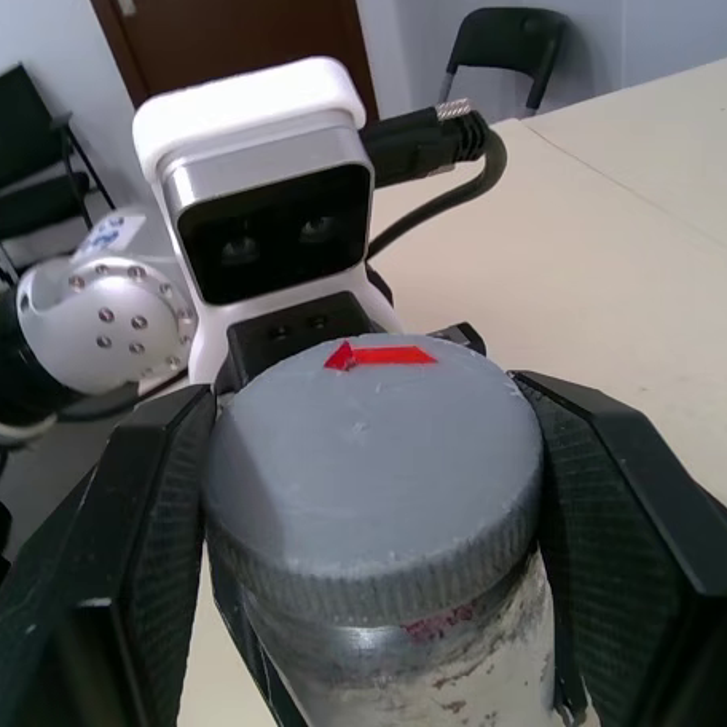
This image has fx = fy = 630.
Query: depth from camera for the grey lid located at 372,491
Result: Roughly 0.077 m.
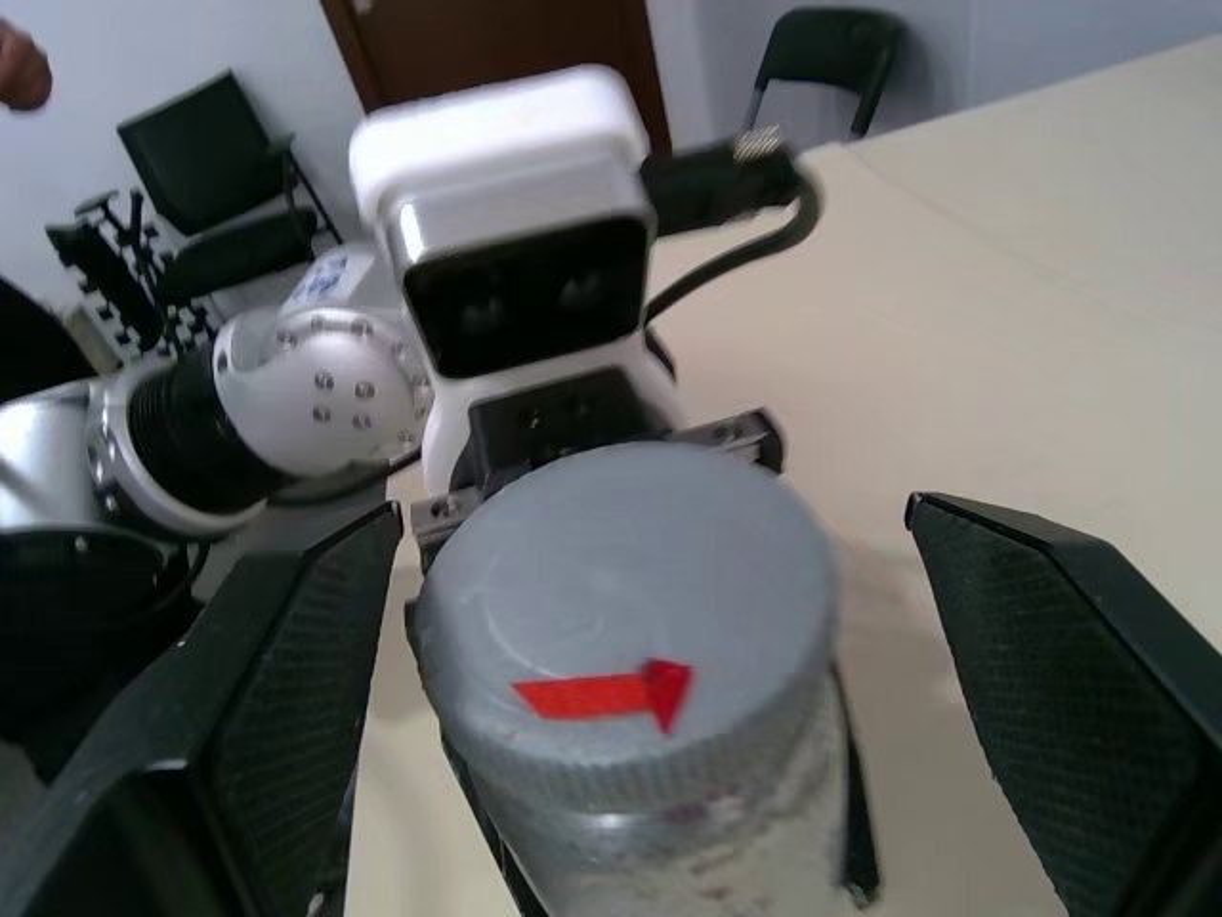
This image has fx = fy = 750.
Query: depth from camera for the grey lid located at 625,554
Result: Roughly 0.087 m.
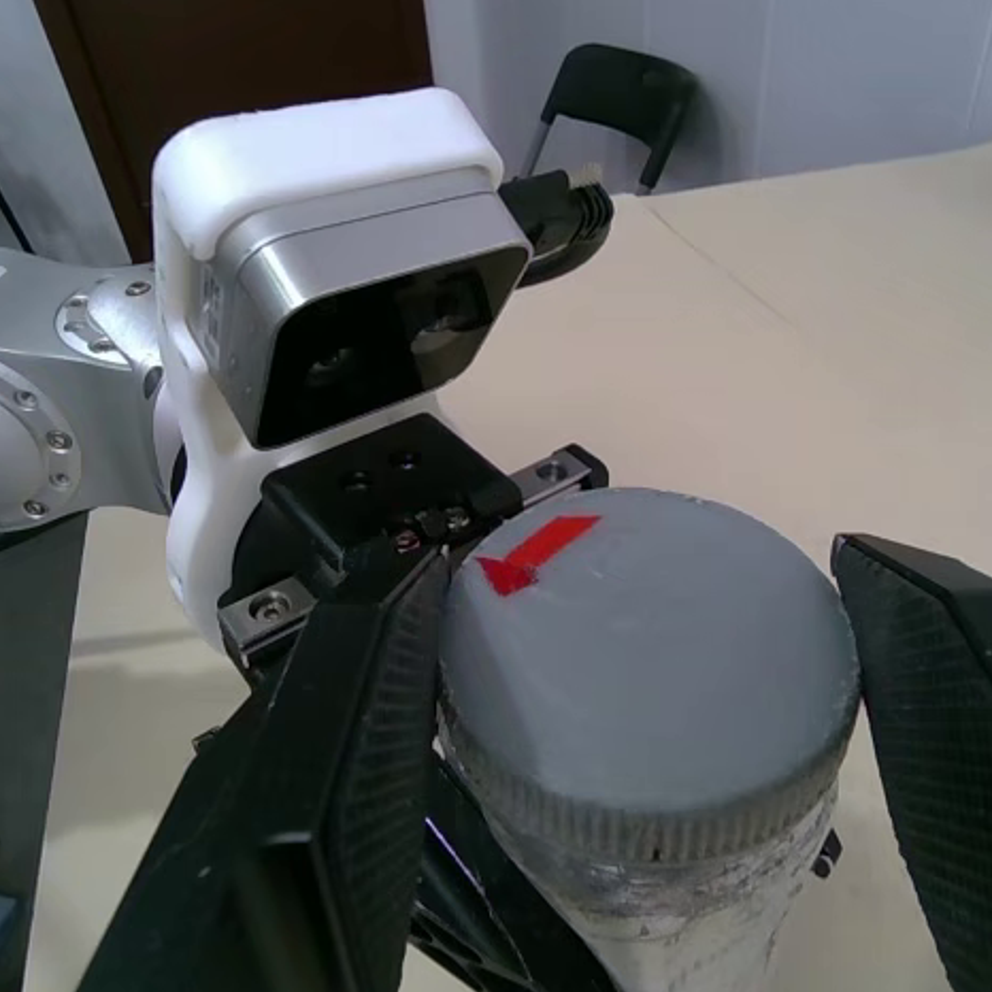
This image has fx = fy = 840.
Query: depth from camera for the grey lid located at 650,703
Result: Roughly 0.084 m.
